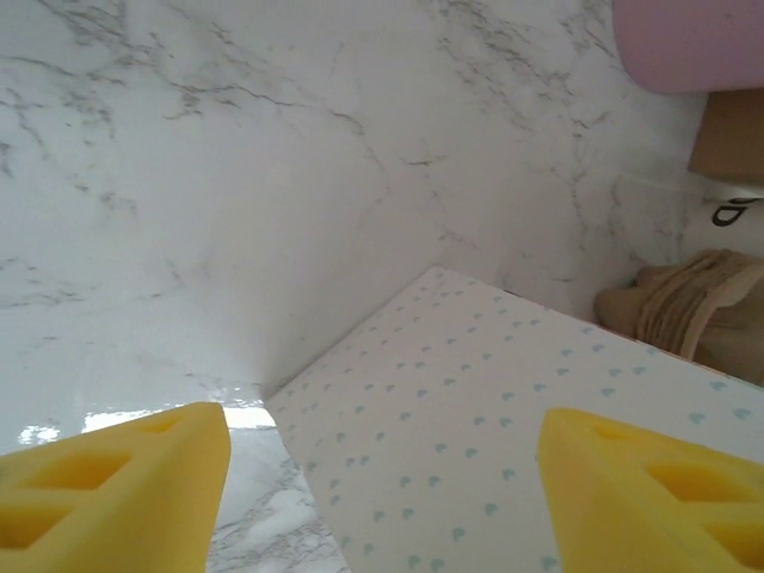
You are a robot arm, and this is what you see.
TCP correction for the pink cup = Right by 5.9 in, up by 2.5 in.
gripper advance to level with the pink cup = 7.9 in.
